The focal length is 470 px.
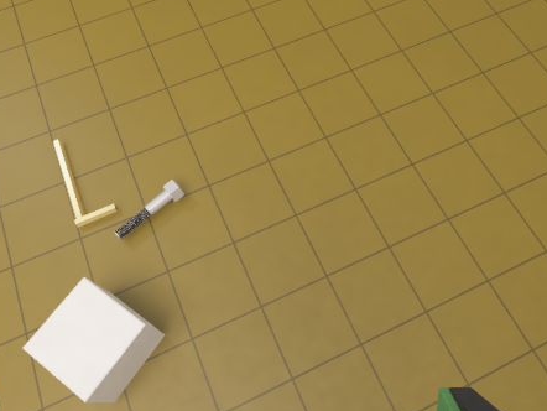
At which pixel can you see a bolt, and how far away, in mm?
(152, 207), 297 mm

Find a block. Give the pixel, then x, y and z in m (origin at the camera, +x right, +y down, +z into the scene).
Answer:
[94,343], at (-0.087, 0.066, 0.236)

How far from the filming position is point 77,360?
233mm

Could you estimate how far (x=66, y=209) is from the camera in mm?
309

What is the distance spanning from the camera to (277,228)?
11.79 inches

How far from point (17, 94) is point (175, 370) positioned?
0.748 ft

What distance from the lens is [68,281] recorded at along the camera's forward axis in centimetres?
29.1

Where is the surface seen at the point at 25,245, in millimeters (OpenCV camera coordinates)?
(-154, 25, 300)

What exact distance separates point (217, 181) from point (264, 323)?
0.096 m

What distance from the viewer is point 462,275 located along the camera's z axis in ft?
0.934

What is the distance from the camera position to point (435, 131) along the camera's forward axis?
322 mm

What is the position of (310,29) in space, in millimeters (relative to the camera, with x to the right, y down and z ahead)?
(28, -136, 359)

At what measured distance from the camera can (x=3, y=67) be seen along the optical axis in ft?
1.159

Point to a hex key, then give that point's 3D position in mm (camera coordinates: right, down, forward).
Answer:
[73, 191], at (-128, -9, 308)

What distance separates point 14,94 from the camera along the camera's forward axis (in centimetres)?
34.4
